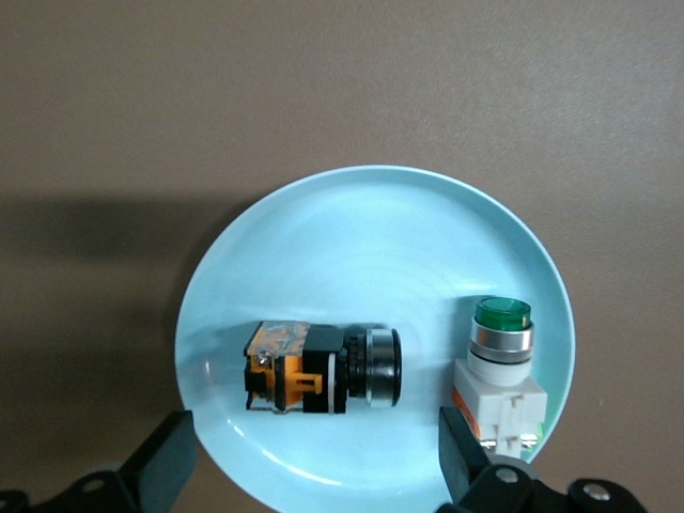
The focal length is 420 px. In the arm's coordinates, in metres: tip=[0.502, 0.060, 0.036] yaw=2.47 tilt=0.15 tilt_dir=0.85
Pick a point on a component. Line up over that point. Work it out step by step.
Component: at (305, 366)
Going straight down, the gripper lands at: (321, 400)
Error right in the image ~ -0.007 m
Error up in the image ~ 0.016 m
Image right, in the arm's axes = (cos(yaw), sin(yaw)) = (cos(2.47), sin(2.47)) = (-0.783, 0.622)
Image up, in the arm's axes = (-sin(yaw), cos(yaw)) = (-0.622, -0.783)
Move = error right * image right + error up * image up = -0.007 * (-0.783, 0.622) + 0.016 * (-0.622, -0.783) = (-0.004, -0.017) m
New position = tip + move = (0.502, 0.060) + (-0.004, -0.017) = (0.498, 0.043) m
Length of the move = sqrt((-0.004)**2 + (-0.017)**2) = 0.017 m
Already lined up (within 0.02 m)? 0.017 < 0.02, so yes
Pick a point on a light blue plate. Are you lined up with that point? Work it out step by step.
Light blue plate: at (400, 248)
Going straight down, the gripper lands at: (321, 400)
Error right in the image ~ 0.037 m
Error up in the image ~ 0.058 m
Image right, in the arm's axes = (cos(yaw), sin(yaw)) = (cos(2.47), sin(2.47)) = (-0.783, 0.622)
Image up, in the arm's axes = (-sin(yaw), cos(yaw)) = (-0.622, -0.783)
Move = error right * image right + error up * image up = 0.037 * (-0.783, 0.622) + 0.058 * (-0.622, -0.783) = (-0.065, -0.022) m
New position = tip + move = (0.502, 0.060) + (-0.065, -0.022) = (0.437, 0.038) m
Length of the move = sqrt((-0.065)**2 + (-0.022)**2) = 0.069 m
Lined up (within 0.02 m)? 0.069 >= 0.02, so no
